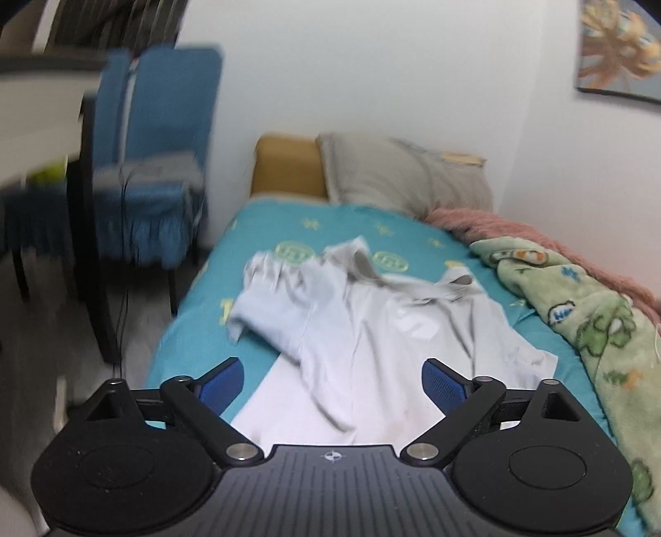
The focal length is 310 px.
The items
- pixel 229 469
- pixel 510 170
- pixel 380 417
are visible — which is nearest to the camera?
pixel 229 469

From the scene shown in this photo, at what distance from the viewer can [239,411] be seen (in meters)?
0.259

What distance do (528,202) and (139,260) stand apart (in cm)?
148.8

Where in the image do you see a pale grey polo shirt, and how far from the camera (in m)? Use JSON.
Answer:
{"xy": [364, 331], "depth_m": 0.396}

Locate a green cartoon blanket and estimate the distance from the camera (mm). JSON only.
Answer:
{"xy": [587, 321], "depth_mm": 488}

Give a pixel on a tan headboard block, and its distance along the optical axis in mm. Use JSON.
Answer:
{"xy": [285, 169], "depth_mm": 973}

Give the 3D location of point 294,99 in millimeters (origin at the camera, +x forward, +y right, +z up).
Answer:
(986, -151, 699)

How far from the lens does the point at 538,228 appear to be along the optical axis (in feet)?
3.456

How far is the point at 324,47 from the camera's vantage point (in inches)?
35.08

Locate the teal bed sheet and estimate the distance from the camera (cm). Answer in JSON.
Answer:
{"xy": [198, 342], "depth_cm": 34.4}

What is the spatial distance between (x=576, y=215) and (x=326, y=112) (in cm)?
101.3

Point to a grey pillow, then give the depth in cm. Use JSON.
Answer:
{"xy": [401, 174], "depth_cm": 95.6}

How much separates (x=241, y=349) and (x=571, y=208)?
1.186 meters

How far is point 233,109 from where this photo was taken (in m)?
0.978

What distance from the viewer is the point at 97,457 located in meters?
0.044

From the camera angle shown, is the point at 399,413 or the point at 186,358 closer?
the point at 399,413

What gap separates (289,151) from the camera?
971 millimetres

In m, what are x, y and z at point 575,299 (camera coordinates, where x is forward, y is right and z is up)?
(0.565, 0.569, -0.028)

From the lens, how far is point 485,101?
40.84 inches

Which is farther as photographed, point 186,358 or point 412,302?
point 412,302

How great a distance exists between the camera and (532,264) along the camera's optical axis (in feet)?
2.206

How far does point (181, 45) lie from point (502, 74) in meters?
1.342
